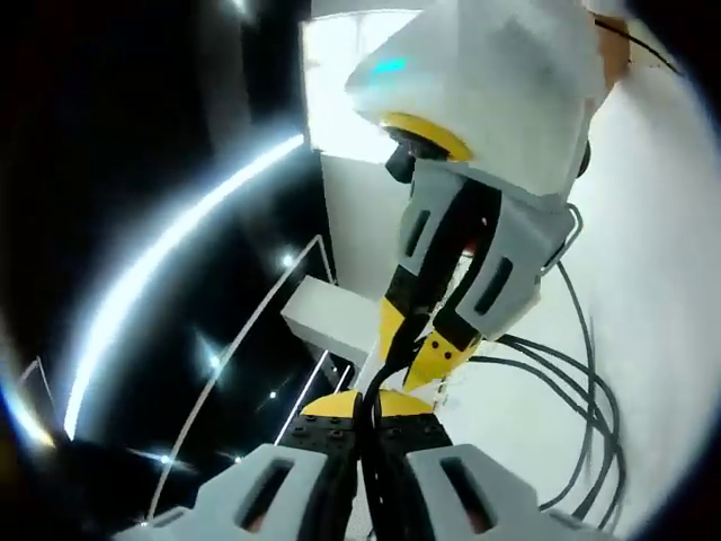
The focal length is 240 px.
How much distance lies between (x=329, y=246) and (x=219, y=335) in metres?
2.481

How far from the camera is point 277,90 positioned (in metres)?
1.890

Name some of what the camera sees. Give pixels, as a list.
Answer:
- white desktop (665, 282)

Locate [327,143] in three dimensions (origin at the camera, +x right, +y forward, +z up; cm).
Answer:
(-52.6, 266.8, 166.5)

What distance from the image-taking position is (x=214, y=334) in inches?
92.78

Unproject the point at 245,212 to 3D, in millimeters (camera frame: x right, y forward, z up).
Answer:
(-1368, 2316, 688)

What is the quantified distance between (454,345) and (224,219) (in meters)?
2.582

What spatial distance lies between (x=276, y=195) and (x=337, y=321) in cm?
180.6

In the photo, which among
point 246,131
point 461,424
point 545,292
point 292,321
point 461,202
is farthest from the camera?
point 292,321

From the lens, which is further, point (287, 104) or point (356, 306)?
point (356, 306)

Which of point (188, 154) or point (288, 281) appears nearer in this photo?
point (188, 154)

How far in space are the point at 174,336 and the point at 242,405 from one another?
1911 mm

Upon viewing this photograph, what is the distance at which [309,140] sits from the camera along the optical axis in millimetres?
2700

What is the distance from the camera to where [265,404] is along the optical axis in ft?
11.829

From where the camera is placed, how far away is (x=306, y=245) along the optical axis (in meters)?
3.573

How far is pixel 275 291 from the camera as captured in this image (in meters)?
3.044

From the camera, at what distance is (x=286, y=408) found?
430.5 cm

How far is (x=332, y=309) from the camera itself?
3235mm
